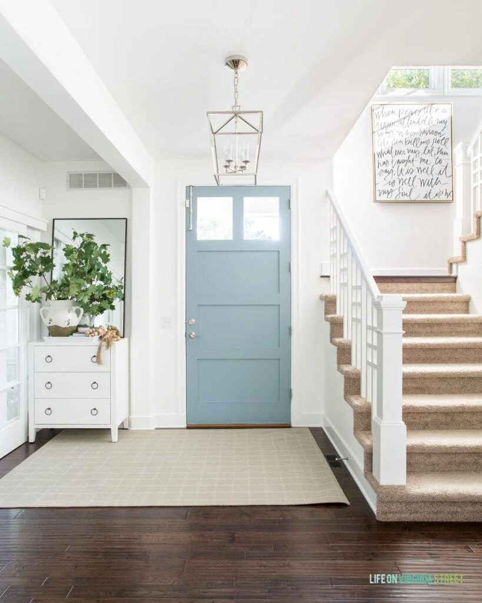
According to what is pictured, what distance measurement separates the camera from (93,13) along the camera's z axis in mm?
1899

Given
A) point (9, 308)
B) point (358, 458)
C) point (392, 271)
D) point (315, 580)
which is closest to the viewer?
point (315, 580)

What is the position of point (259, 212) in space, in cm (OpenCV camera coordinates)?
(18, -86, 401)

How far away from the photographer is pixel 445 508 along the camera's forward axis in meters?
2.31

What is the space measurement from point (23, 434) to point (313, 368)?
2656mm

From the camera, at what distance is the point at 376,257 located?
439 centimetres

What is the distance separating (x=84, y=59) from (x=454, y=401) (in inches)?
117

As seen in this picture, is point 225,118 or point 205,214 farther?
point 205,214

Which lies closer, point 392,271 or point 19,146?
point 19,146

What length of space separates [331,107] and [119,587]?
3020mm

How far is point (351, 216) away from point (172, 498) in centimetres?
320

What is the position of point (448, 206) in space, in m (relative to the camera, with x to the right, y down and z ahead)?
(2.18, -1.00, 4.39)

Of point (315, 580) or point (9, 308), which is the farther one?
point (9, 308)

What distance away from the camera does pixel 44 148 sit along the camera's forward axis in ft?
12.0

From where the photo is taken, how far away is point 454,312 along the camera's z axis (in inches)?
144

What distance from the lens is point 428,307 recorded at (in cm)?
365

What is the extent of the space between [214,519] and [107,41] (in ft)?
8.60

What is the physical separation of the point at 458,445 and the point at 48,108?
11.2 feet

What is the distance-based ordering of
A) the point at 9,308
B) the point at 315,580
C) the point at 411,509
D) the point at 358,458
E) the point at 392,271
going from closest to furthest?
the point at 315,580 → the point at 411,509 → the point at 358,458 → the point at 9,308 → the point at 392,271

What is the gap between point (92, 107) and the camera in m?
2.36

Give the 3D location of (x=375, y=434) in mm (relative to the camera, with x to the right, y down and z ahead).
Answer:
(778, 770, 2408)

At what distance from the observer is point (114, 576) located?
189 centimetres

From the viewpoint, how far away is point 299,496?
8.56 feet
